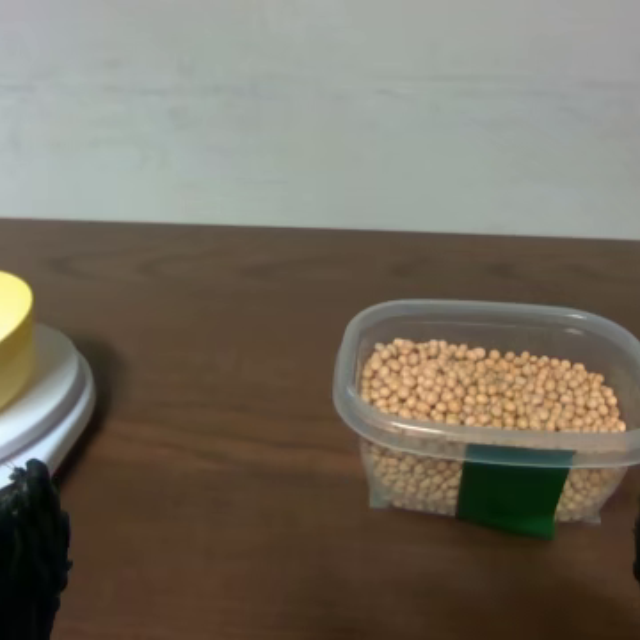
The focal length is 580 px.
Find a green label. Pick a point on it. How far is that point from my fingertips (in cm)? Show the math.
Where the fingertips would meet: pixel (338, 529), depth ~ 9.5 cm
Green label: pixel (509, 491), depth ~ 27.0 cm
Forward = object depth - fingertip depth = 27.0 - 9.5 = 17.5 cm
Right of the fingertips ~ 8.0 cm
Down from the fingertips ~ 4.7 cm
Distance = sqrt(forward**2 + right**2 + down**2) = sqrt(17.5**2 + 8.0**2 + 4.7**2) = 19.8 cm
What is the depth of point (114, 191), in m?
0.618
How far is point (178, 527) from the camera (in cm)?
30.0
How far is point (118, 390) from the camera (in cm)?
39.9
